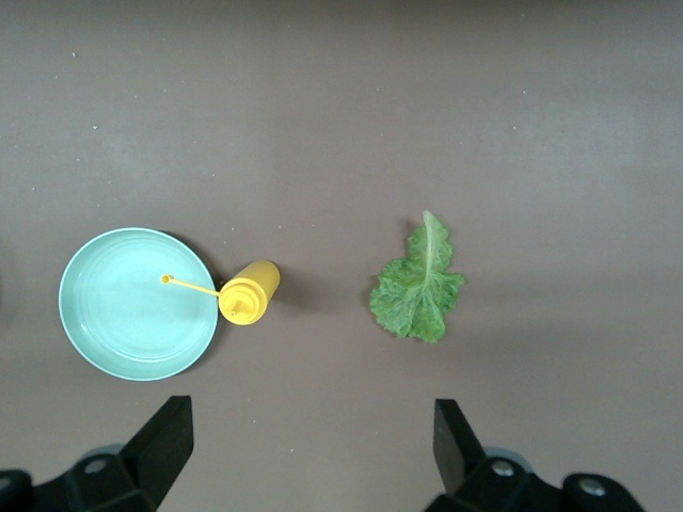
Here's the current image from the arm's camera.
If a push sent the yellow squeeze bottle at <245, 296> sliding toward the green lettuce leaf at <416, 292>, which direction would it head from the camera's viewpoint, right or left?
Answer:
right
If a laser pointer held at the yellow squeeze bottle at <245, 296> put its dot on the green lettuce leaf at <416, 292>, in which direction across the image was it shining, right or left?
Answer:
right
